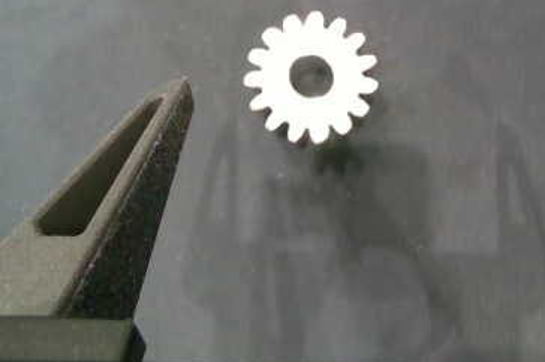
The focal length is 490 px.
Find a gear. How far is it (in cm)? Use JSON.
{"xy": [316, 112], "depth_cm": 15.3}
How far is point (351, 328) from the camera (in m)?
0.170
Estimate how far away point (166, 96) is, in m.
0.112
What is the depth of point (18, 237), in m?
0.075
